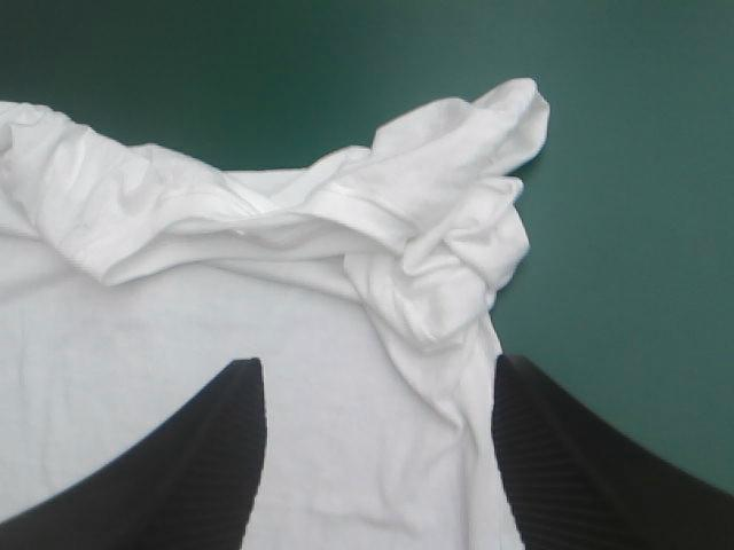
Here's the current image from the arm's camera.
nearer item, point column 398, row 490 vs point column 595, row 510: Point column 595, row 510
